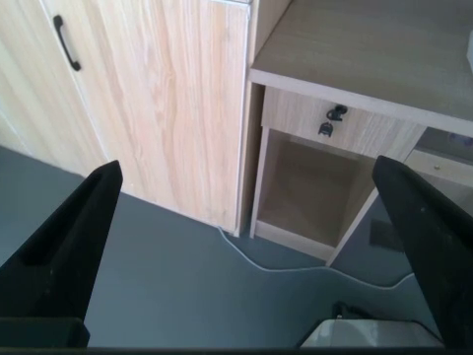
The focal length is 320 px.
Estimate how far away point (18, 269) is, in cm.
8.0
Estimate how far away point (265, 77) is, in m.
0.596
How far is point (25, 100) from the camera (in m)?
0.951
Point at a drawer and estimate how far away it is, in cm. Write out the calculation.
Location: (371, 134)
Edges: (264, 104), (413, 146)
Span in the image = sqrt((413 - 264)^2 + (146 - 104)^2) = 155 px
Real span: about 29.4 cm
Distance from the camera = focal length * real span / span in the image = 320 * 29.4 / 155 = 60.7 cm
